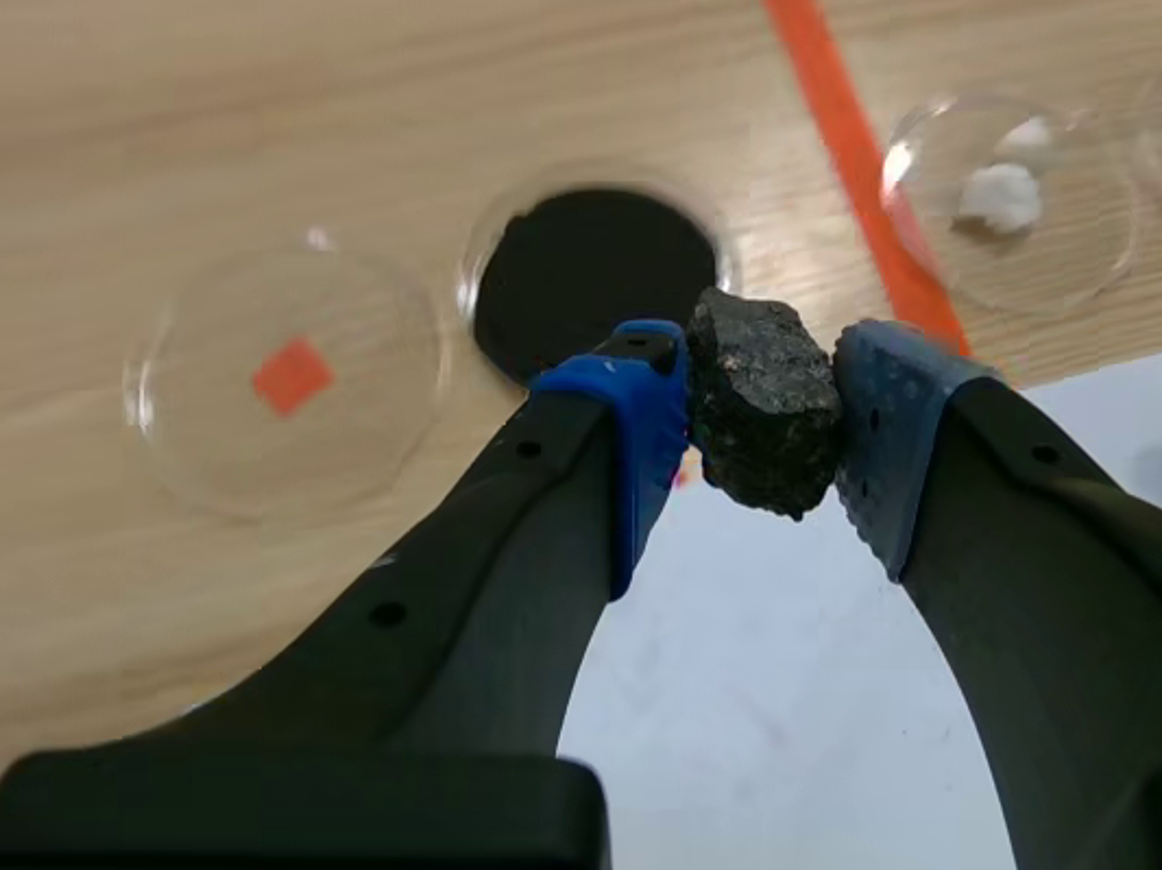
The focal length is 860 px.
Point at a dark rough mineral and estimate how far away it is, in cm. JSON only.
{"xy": [764, 400], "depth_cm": 14.1}
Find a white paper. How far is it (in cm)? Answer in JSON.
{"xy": [855, 703], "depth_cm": 23.4}
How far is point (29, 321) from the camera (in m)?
0.264
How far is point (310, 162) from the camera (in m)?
0.292
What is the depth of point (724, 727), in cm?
23.1
